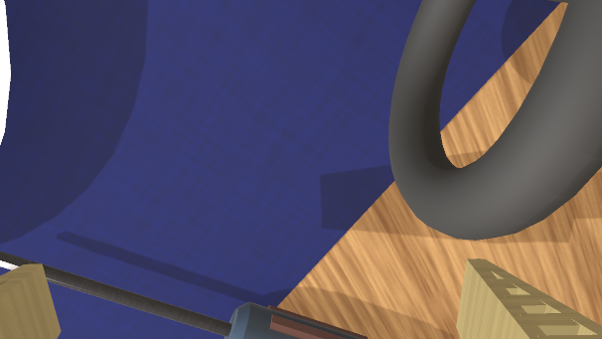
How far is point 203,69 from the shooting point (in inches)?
4.63

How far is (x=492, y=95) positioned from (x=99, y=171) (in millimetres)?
111

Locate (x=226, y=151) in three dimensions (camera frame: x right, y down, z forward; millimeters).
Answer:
(-21, -5, 127)

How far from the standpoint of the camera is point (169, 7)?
11.1 cm

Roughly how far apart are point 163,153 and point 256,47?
0.040 meters

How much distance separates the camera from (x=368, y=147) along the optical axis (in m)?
0.127

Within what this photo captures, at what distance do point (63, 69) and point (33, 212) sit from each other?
0.046 m

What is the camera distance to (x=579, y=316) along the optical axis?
2.81 inches

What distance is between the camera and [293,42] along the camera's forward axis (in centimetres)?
11.5

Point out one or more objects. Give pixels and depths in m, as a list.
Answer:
- screwdriver (241, 329): 0.133 m

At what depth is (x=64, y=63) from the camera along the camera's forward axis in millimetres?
117

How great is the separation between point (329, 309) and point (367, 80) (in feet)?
0.257

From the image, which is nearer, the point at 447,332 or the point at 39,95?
the point at 39,95

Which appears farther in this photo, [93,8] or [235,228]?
[235,228]

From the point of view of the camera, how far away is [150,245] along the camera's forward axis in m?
0.140

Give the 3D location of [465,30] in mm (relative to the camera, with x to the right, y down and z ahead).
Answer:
(42, -35, 115)

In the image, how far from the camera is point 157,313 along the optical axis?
5.30 inches
